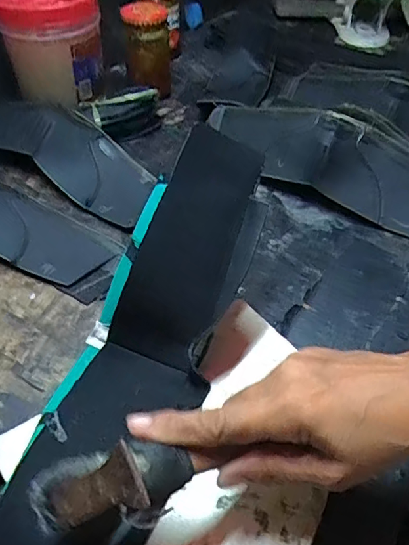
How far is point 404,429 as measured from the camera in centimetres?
23.2

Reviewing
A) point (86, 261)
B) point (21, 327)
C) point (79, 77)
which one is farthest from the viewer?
point (79, 77)

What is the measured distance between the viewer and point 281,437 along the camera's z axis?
233 millimetres

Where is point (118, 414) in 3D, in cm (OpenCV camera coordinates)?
(-5.8, 9.7, 32.4)

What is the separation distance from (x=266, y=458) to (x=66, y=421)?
0.144 metres

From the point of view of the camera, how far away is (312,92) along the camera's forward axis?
0.662m

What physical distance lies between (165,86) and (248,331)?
43.0 centimetres

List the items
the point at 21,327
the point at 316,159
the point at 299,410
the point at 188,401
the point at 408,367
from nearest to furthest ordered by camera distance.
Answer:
the point at 299,410 < the point at 408,367 < the point at 188,401 < the point at 21,327 < the point at 316,159

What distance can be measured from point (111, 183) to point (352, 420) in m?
0.393

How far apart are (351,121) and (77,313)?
343 mm

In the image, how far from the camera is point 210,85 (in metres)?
0.728

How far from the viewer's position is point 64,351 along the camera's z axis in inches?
15.69

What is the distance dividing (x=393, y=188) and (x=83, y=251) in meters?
0.322

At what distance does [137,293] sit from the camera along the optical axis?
35.7 cm

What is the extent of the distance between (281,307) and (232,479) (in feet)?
0.680

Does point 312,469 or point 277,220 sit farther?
point 277,220

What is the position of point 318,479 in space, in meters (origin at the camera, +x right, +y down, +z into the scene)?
(0.056, 0.103, 0.235)

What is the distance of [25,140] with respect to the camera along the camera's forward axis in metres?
0.534

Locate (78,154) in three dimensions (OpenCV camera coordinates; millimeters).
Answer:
(-140, -130, 543)

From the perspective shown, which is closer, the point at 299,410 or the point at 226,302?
the point at 299,410

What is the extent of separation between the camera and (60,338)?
1.341ft

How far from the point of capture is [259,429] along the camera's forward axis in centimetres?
23.3

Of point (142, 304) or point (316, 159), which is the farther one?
point (316, 159)
